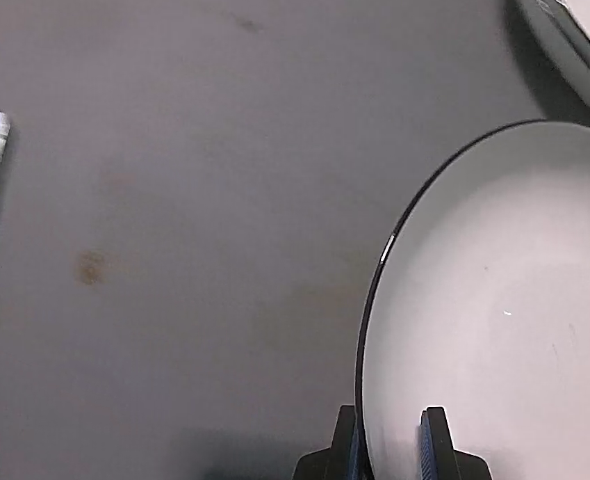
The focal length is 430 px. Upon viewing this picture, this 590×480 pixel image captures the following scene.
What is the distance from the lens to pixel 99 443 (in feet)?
0.337

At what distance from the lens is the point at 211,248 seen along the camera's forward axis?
0.388ft

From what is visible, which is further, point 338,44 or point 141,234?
point 338,44

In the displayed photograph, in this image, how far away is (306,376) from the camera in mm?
112

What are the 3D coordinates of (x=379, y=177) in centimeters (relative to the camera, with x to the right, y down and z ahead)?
(2.5, -1.9, 12.8)

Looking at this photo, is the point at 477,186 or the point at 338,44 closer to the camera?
the point at 477,186

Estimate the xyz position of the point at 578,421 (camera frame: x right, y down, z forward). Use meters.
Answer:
(0.095, 0.061, 0.112)

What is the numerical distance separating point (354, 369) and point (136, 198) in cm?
8.0

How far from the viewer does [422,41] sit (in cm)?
14.4

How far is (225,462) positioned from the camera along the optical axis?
0.344 ft

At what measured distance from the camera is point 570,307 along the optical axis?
0.121 meters

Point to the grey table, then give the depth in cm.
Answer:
[218, 83], 13.1 cm

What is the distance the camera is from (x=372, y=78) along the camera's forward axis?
13.7 cm

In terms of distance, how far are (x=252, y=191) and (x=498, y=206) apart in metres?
0.072

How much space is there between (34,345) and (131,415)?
0.121 ft

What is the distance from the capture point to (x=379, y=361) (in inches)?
3.98

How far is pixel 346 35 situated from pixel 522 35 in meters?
0.082
